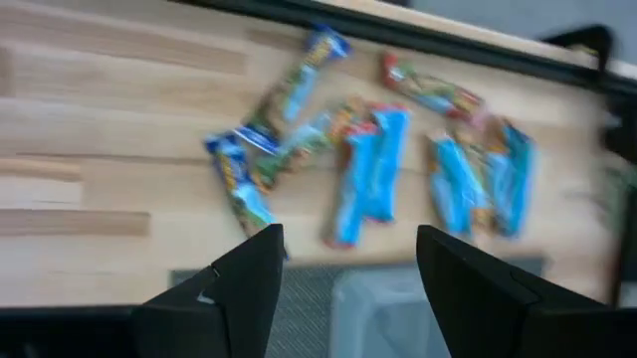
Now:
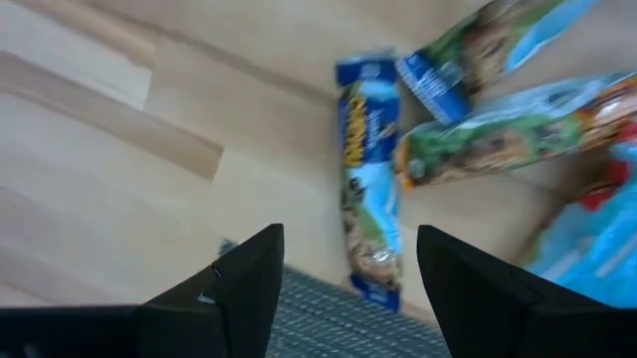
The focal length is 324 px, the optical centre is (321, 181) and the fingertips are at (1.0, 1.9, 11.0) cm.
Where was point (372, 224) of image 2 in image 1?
[256, 216]
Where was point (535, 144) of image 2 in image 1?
[315, 149]
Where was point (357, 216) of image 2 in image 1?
[247, 216]
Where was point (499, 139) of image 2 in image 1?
[298, 152]
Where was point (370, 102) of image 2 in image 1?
[230, 156]
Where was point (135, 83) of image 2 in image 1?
[69, 193]
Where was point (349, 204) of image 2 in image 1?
[240, 211]
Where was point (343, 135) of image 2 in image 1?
[222, 178]
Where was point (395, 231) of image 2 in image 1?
[269, 216]
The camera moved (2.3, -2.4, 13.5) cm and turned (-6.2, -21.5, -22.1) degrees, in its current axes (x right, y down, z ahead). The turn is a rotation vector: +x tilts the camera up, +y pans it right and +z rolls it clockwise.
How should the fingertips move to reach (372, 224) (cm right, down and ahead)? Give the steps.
Match in image 1: (256, 216)
Lens distortion: small
Corrected for the turn = (256, 216) rotated by (6.2, 21.5, 22.1) degrees = (375, 178)
Parallax in y = 178 - 224 = -46 px
Pixels from centre = 178 - 181 = -3 px
Depth = (focal length · move down - pixels from centre · move ahead) / parallax = (324 · (-2.4) - (-3) · 13.5) / (-46) = (-777.6 - (-40.5)) / (-46) = -737.1 / (-46) = 16.0 cm
Right of the camera = (x - centre x) · depth / focal length = (372 - 321) · 16.0 / 324 = 2.5 cm
Down from the camera = (y - centre y) · depth / focal length = (224 - 181) · 16.0 / 324 = 2.1 cm
From the fingertips = (right, down, depth) - fingertips = (2.5, 2.1, 16.0) - (1.0, 1.9, 11.0) = (1.5, 0.2, 5.0) cm
Between the fingers? no
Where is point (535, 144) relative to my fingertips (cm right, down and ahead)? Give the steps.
Match in image 1: (315, 149)
Lens distortion: small
Corrected for the turn = (315, 149) rotated by (6.2, 21.5, 22.1) degrees = (461, 135)
Parallax in x = 461 - 535 = -74 px
Pixels from centre = 461 - 321 = 140 px
Depth = (focal length · move right - pixels from centre · move ahead) / parallax = (324 · 2.3 - 140 · 13.5) / (-74) = (745.2 - 1890) / (-74) = -1144.8 / (-74) = 15.5 cm
Right of the camera ≈ 10.5 cm
Down from the camera ≈ -1.8 cm
From the fingertips = (right, down, depth) - fingertips = (10.5, -1.8, 15.5) - (1.0, 1.9, 11.0) = (9.5, -3.7, 4.5) cm
Between the fingers? no
